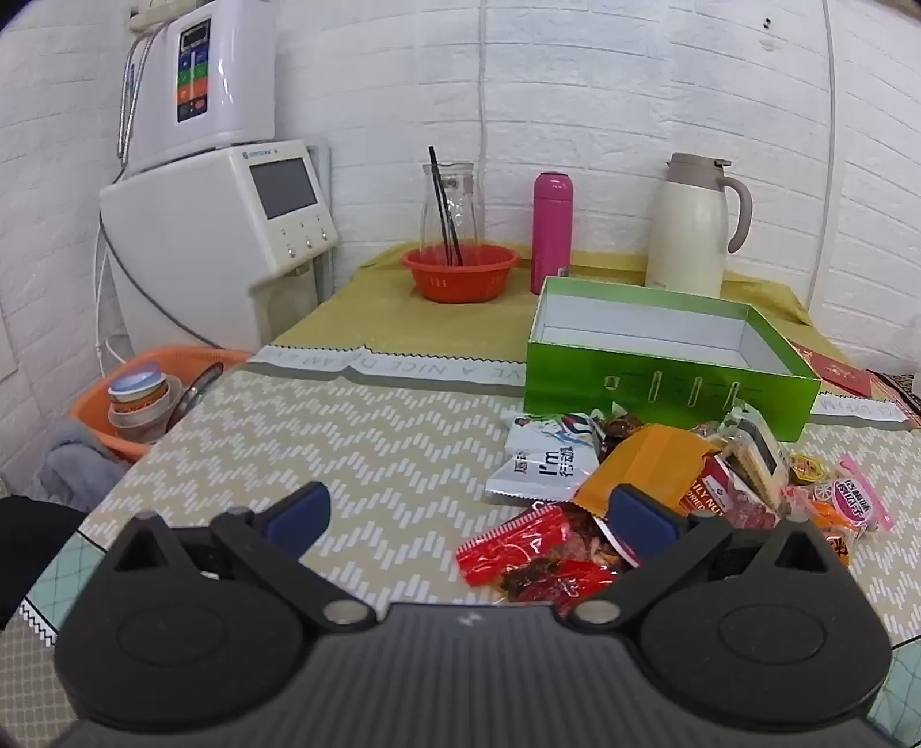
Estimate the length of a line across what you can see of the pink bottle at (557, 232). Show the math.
True size ≈ 6.3 cm
Endpoints: (532, 232), (572, 233)
Size in pixels = sqrt((572 - 532)^2 + (233 - 232)^2) = 40 px
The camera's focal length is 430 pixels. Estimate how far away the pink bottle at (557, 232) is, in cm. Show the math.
Distance from the camera = focal length * true size / size in pixels = 430 * 6.3 / 40 = 67.7 cm
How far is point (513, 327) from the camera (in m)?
0.56
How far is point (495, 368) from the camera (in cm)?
45.7
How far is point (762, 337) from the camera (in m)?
0.43
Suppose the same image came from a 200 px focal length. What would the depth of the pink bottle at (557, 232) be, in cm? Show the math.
Distance from the camera = focal length * true size / size in pixels = 200 * 6.3 / 40 = 31.5 cm
